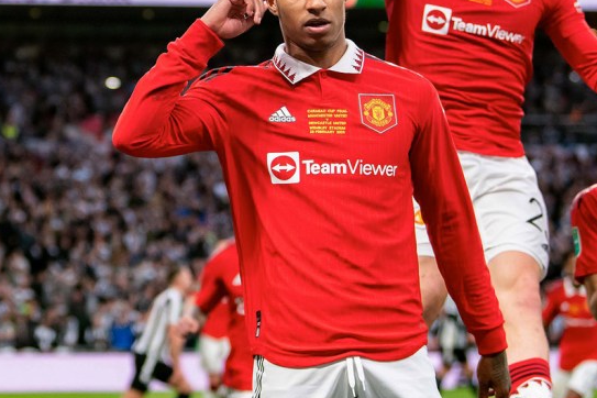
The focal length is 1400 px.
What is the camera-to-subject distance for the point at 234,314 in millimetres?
12607

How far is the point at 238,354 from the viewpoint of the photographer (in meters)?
11.3

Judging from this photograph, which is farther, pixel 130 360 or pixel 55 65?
pixel 55 65

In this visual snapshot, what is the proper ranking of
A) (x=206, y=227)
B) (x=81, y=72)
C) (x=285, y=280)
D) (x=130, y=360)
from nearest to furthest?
(x=285, y=280) → (x=130, y=360) → (x=206, y=227) → (x=81, y=72)

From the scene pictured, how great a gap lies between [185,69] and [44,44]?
35651mm

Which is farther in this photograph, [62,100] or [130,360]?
[62,100]

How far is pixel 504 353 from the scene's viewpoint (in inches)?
196

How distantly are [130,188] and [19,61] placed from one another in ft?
23.2

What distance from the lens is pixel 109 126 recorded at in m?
36.8

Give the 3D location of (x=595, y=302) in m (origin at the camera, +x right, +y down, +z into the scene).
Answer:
(1.37, 0.48, 6.44)

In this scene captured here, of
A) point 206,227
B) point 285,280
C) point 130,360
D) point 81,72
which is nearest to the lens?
point 285,280

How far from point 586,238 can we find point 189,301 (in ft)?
35.2

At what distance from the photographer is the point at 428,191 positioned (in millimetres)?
4879

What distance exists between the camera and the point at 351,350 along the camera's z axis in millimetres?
4550

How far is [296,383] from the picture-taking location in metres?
4.55

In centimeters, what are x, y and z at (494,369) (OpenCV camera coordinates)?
(70, 61, 498)

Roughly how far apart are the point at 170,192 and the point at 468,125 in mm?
27641

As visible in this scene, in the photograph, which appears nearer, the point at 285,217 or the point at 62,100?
the point at 285,217

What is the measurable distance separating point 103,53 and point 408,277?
35.4 meters

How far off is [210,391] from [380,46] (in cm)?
2256

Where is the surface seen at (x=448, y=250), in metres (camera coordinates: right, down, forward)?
(0.52, 0.18, 4.89)

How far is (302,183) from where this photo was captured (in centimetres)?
463

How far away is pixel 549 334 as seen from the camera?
25.6m
